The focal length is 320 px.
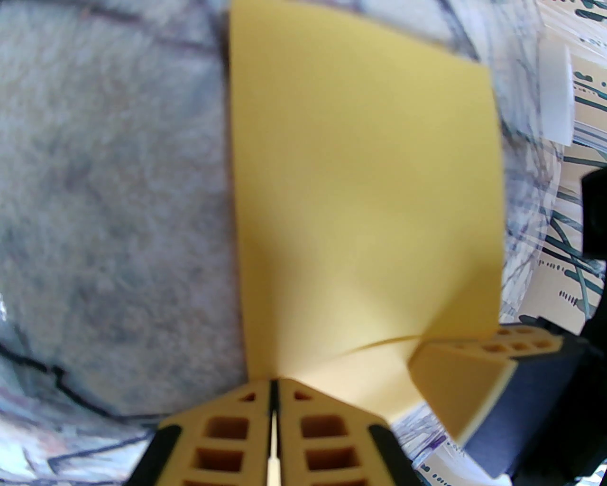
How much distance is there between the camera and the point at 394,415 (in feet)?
0.417

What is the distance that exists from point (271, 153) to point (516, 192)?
23.0 centimetres

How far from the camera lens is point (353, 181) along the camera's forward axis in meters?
0.078

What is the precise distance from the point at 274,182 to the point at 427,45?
0.074m

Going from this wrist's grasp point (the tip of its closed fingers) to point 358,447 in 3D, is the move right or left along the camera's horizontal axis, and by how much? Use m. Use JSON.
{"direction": "right", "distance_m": 0.023}

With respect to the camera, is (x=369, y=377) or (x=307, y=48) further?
(x=369, y=377)

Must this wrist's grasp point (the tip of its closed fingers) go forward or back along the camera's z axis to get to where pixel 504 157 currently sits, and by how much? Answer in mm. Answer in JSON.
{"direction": "forward", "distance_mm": 62}

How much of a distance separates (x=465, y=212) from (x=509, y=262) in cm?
21.5

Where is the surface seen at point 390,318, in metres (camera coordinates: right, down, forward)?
(0.039, 0.029, 0.100)

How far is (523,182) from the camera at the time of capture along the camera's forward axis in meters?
0.200

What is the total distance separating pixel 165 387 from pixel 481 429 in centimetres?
10.2

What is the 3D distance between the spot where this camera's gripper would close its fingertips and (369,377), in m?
0.045

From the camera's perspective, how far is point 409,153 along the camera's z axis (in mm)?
85

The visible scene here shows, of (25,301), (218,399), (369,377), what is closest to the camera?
(25,301)

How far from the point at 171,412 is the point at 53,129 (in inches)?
3.18

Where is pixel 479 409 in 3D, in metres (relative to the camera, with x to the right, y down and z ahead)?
(0.066, 0.057, 0.072)

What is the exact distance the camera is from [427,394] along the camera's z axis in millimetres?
93

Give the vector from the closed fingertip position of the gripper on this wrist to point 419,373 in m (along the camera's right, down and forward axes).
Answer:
(0.060, 0.007, 0.010)

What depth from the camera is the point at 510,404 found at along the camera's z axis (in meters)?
0.068

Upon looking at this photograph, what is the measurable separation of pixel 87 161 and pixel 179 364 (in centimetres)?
5.5

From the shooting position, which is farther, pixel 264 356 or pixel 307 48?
pixel 264 356

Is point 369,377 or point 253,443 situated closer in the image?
point 253,443

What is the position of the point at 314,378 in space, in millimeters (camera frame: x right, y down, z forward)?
(13, 48, 96)

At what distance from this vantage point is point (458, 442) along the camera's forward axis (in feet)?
0.242

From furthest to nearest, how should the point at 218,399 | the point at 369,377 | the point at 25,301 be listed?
1. the point at 369,377
2. the point at 218,399
3. the point at 25,301

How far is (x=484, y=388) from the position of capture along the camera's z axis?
0.074 meters

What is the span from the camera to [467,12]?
93mm
